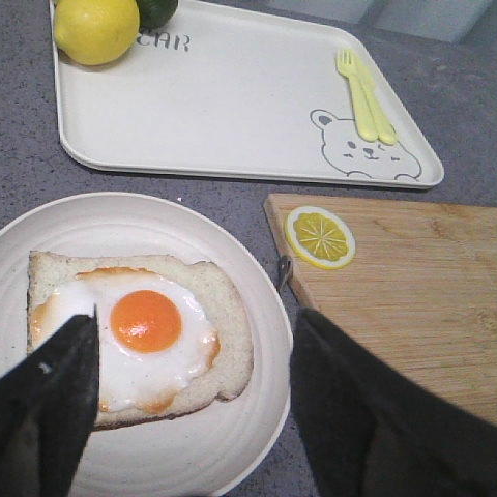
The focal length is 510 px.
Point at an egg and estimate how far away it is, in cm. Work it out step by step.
Location: (158, 339)
Endpoints: (74, 280), (182, 389)
Span in pixels = √((182 - 74)² + (389 - 280)²) = 153 px
Actual span ≈ 8.8 cm
Distance from the camera = focal length × actual span / span in pixels = 510 × 8.8 / 153 = 29.3 cm
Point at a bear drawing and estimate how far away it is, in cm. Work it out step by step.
Location: (348, 152)
Endpoints: (321, 134), (416, 180)
Span in pixels = √((416 - 321)² + (180 - 134)²) = 106 px
Actual span ≈ 10.2 cm
Distance from the camera = focal length × actual span / span in pixels = 510 × 10.2 / 106 = 49.1 cm
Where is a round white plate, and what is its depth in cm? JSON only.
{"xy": [200, 452], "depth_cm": 28.2}
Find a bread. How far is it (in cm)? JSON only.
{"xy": [211, 287], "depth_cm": 33.1}
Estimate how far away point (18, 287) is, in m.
0.307
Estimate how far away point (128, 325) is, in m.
0.290
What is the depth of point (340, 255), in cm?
38.3
